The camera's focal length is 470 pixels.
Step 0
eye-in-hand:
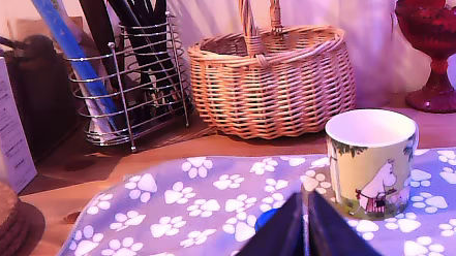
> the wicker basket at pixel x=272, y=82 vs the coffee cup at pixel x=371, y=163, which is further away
The wicker basket
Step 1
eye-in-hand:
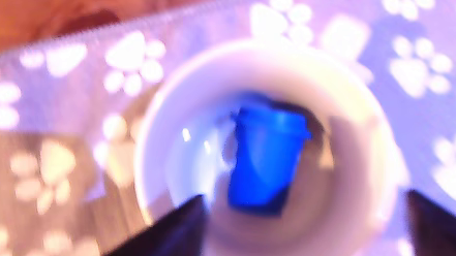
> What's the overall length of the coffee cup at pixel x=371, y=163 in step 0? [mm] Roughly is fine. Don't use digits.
One hundred three millimetres
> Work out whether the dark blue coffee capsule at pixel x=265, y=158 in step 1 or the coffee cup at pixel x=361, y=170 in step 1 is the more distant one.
The dark blue coffee capsule
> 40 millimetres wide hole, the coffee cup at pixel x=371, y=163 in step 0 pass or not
No
